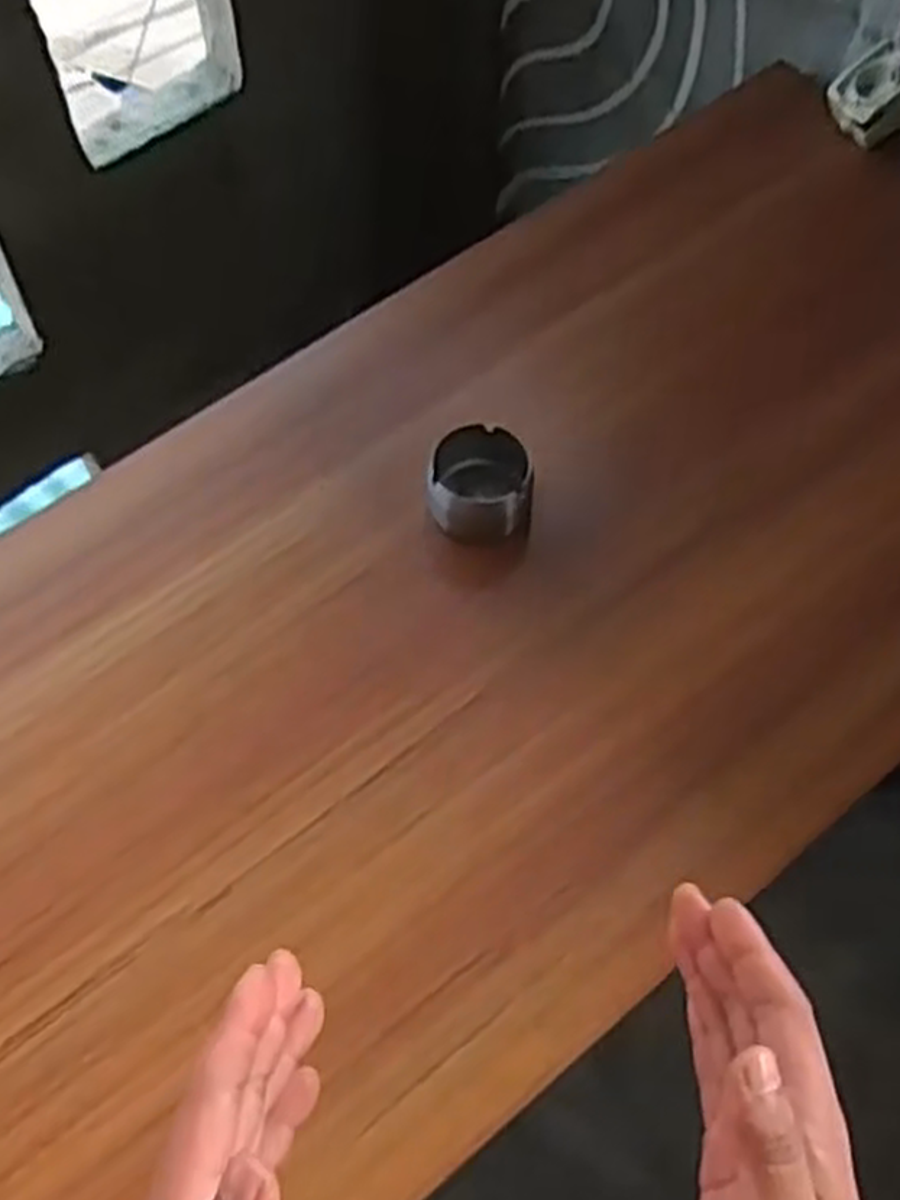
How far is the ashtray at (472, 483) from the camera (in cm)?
86.2
